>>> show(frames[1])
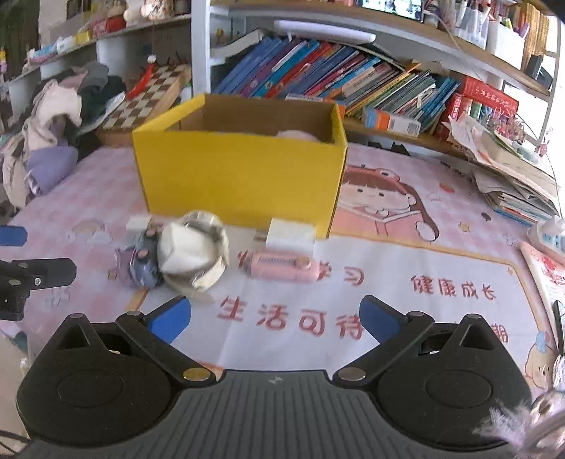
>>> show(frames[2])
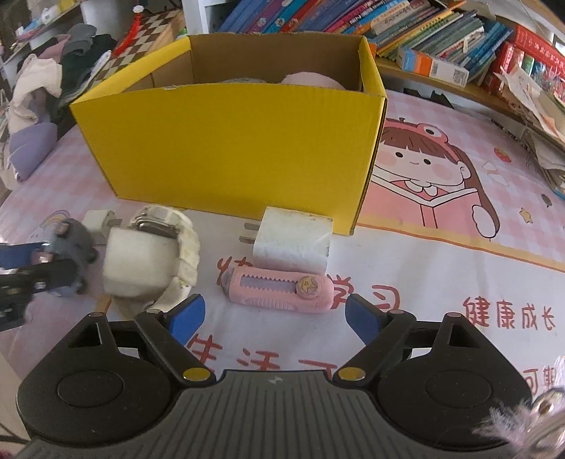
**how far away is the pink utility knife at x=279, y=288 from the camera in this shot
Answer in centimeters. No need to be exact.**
17 cm.

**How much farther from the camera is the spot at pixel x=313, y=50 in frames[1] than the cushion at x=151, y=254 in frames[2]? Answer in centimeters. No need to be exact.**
36 cm.

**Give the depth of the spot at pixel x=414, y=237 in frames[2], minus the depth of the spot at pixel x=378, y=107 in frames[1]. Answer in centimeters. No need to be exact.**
-37 cm.

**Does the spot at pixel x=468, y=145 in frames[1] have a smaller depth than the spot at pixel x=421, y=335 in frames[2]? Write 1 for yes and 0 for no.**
0

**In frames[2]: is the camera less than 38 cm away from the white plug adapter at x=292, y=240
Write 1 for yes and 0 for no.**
1

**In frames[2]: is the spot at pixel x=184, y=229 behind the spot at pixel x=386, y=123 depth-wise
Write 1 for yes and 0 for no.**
0

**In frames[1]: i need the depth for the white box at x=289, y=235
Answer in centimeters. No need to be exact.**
27 cm.

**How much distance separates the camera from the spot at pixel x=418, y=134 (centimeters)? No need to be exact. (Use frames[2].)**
30 cm.

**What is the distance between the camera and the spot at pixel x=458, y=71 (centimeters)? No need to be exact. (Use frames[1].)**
54 cm.

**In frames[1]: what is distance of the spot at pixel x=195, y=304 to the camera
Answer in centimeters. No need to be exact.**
23 cm.

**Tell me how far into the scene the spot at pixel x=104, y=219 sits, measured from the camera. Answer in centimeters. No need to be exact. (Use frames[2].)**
19 cm.

